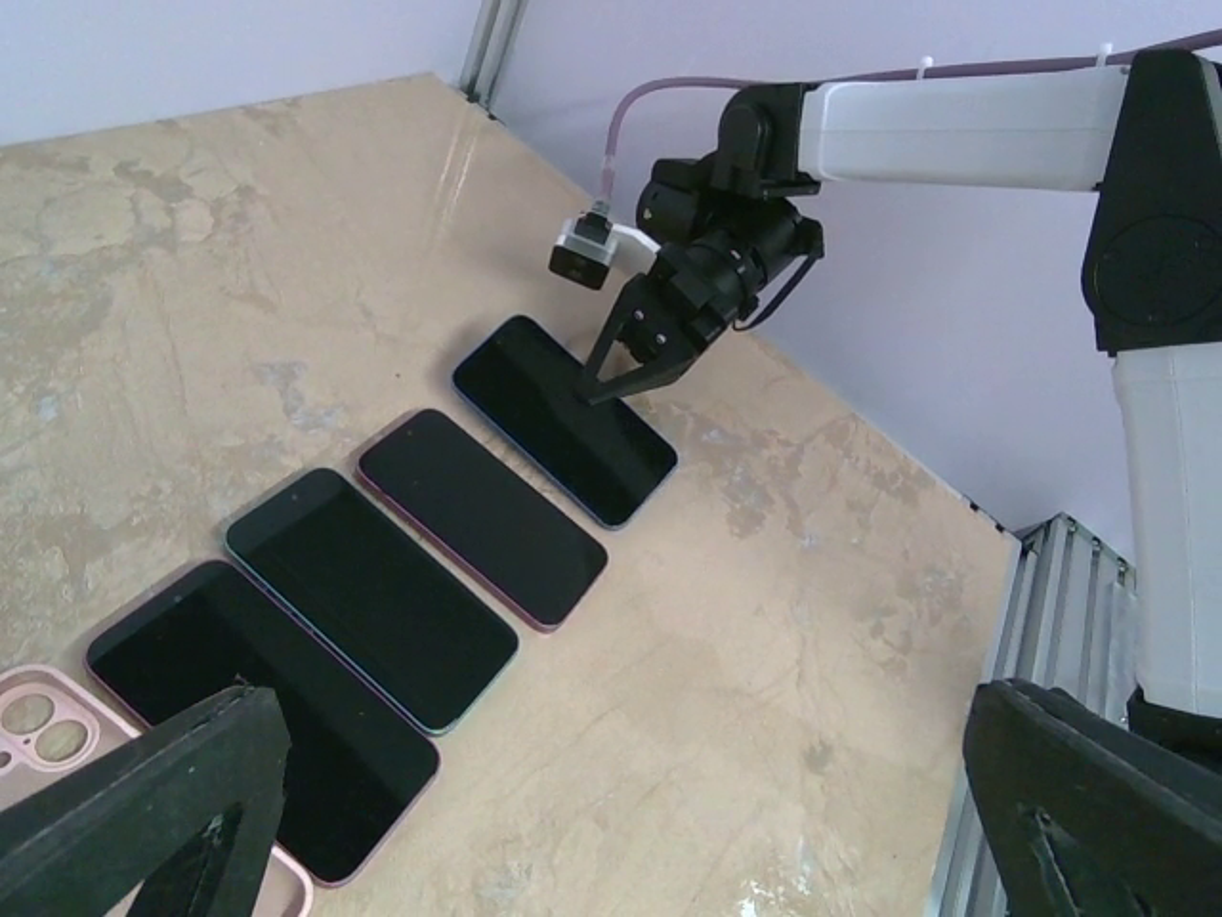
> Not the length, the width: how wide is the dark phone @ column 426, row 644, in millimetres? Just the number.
68
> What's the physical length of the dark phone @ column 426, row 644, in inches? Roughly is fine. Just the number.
6
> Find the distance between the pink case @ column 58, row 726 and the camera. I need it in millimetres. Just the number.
289
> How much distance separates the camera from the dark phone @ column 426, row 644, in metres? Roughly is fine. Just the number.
0.37
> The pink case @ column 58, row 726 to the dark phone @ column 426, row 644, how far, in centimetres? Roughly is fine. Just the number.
15
